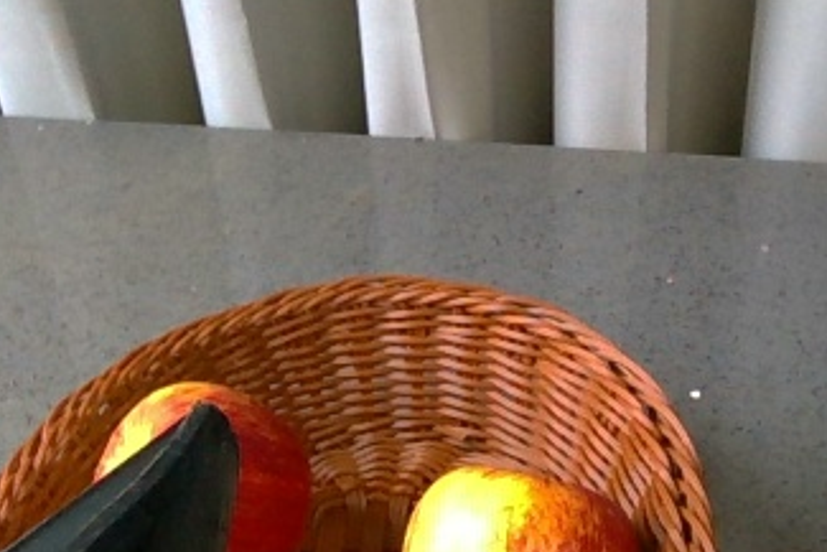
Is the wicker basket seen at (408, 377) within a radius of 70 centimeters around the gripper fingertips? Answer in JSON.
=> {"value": true}
